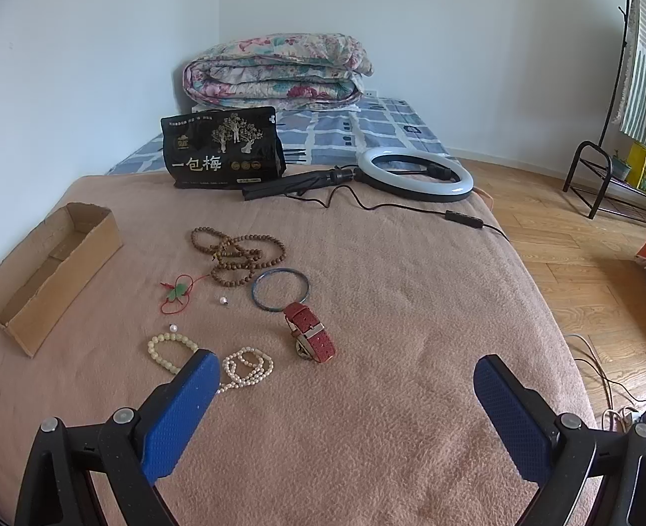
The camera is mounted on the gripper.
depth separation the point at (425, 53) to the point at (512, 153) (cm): 29.2
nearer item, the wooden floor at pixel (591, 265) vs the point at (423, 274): point at (423, 274)
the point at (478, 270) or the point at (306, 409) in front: point at (306, 409)
